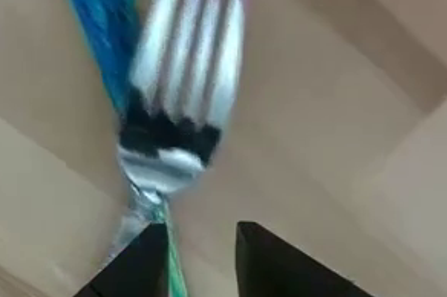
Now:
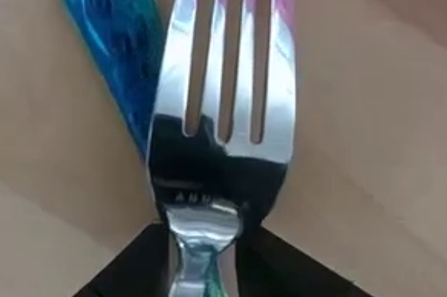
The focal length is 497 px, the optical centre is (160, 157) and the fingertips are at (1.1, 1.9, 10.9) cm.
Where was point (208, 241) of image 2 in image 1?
[158, 189]
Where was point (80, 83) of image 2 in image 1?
[68, 42]
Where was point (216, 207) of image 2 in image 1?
[167, 163]
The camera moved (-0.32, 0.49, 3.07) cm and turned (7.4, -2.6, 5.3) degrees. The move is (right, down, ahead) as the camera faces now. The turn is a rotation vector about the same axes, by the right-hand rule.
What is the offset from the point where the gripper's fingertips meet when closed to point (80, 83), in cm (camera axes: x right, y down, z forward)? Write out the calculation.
In image 1: (68, 42)
Lens distortion: small
With the camera's turn undone = (68, 42) rotated by (-7.4, 2.6, -5.3) degrees = (86, 116)
Parallax in y = 116 - 83 = 33 px
Pixels from centre = 116 - 157 = -41 px
Depth = (focal length * move down - pixels from centre * move ahead) / parallax = (497 * 0.49 - (-41) * 3.07) / 33 = (243.53 - (-125.87)) / 33 = 369.4 / 33 = 11.2 cm
Right of the camera = (x - centre x) * depth / focal length = (80 - 160) * 11.2 / 497 = -1.8 cm
Down from the camera = (y - centre y) * depth / focal length = (83 - 157) * 11.2 / 497 = -1.7 cm
From the fingertips = (right, down, depth) - fingertips = (-1.8, -1.7, 11.2) - (1.1, 1.9, 10.9) = (-2.9, -3.6, 0.3) cm
Would closing now pinch that exact spot? no
